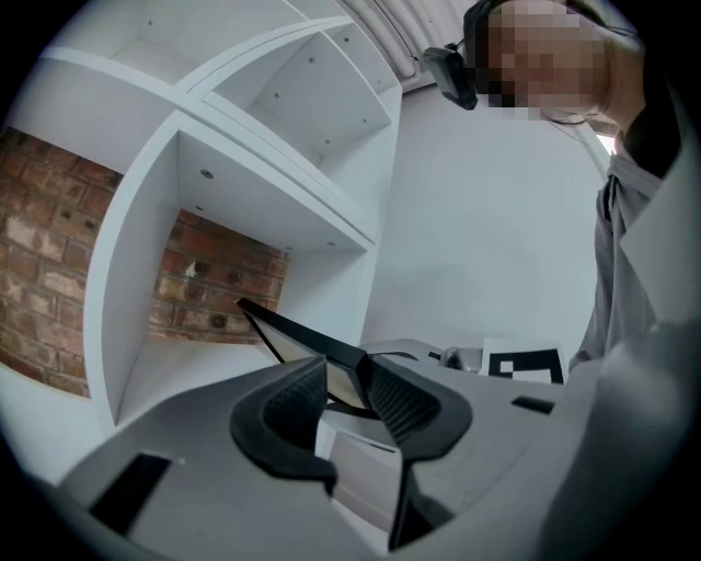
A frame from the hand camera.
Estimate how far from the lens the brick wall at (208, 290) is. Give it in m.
0.321 meters.
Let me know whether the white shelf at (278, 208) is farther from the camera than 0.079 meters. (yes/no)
Yes.
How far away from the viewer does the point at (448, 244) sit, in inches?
19.8 inches.
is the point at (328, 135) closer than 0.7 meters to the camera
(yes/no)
Yes.
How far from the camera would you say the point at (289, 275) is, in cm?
37.3 centimeters.
